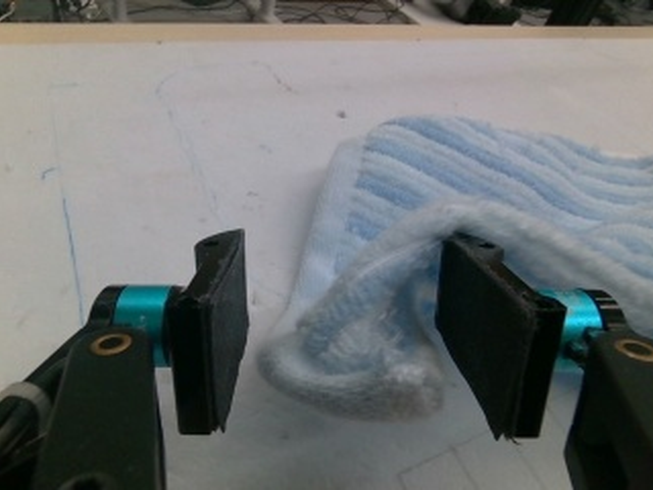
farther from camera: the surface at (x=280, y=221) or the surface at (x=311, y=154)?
The surface at (x=311, y=154) lies farther out.
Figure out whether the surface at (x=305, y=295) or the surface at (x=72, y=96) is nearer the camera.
That would be the surface at (x=305, y=295).
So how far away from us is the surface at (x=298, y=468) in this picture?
Maybe 120 mm.
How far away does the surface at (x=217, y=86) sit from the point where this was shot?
I'd estimate 246 mm.
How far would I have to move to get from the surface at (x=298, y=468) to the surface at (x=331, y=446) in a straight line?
About 11 mm apart.
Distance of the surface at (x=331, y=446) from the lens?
126 mm from the camera.
